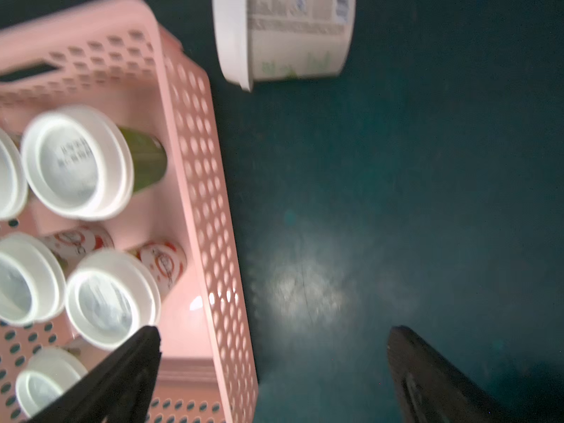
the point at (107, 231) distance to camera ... 9.7 in
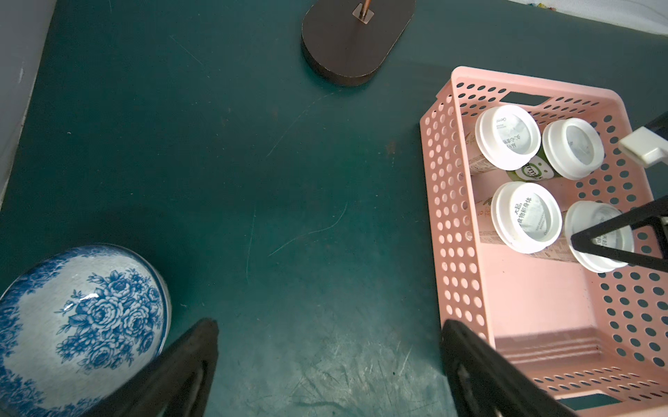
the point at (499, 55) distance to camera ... 15.4 in
